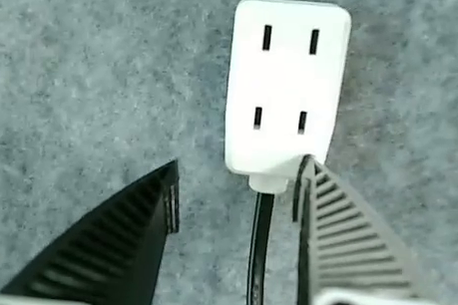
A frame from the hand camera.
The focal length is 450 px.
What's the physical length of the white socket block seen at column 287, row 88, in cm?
4.7 centimeters
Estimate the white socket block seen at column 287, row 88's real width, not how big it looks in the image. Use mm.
29 millimeters
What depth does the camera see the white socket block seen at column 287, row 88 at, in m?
0.119 meters
